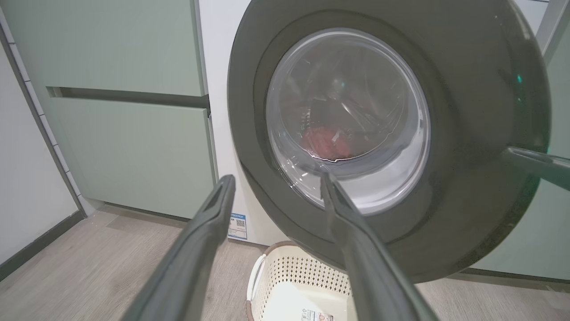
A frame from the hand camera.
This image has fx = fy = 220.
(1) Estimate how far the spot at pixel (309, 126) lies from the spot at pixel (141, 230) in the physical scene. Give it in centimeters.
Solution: approximately 77.9 centimeters
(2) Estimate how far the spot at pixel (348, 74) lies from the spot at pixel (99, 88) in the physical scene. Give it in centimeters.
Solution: approximately 63.1 centimeters
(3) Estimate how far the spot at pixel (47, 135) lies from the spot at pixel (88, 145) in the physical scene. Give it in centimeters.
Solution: approximately 15.9 centimeters
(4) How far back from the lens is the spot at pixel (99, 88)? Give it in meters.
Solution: approximately 0.567 meters
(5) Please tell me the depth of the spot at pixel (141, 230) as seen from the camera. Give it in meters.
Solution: approximately 0.837 meters
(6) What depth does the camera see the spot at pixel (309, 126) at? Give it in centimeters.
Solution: approximately 51.5 centimeters
